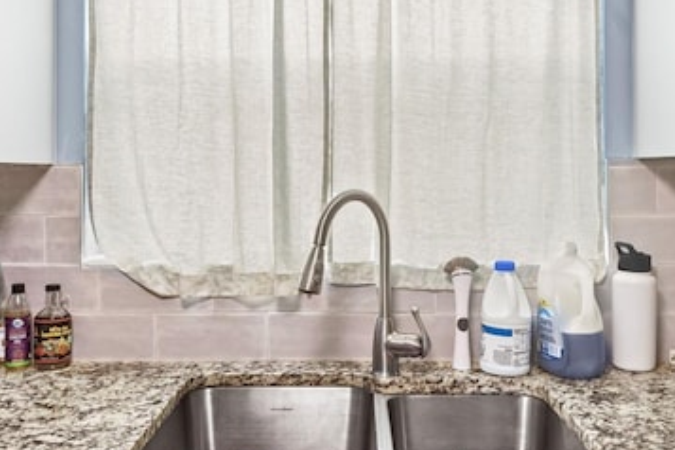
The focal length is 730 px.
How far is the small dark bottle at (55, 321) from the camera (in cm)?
166.5
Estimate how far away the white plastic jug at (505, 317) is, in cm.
160.3
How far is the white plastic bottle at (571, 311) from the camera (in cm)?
160.3
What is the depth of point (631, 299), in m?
1.638
